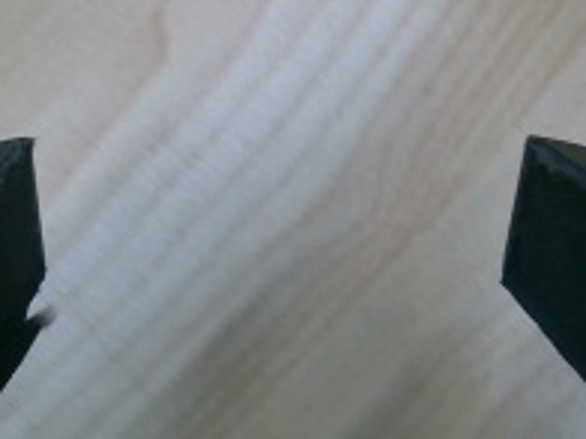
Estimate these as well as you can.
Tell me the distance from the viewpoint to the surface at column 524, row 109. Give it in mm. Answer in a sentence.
The surface at column 524, row 109 sits 141 mm from the camera.
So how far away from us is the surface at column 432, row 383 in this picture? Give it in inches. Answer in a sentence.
From where the picture was taken, the surface at column 432, row 383 is about 4.9 in away.
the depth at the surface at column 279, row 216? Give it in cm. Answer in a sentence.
The distance from the camera to the surface at column 279, row 216 is 13.8 cm.
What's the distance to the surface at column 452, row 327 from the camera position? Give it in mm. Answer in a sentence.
The surface at column 452, row 327 sits 128 mm from the camera.
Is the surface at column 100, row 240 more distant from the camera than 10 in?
no
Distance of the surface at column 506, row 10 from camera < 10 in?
yes
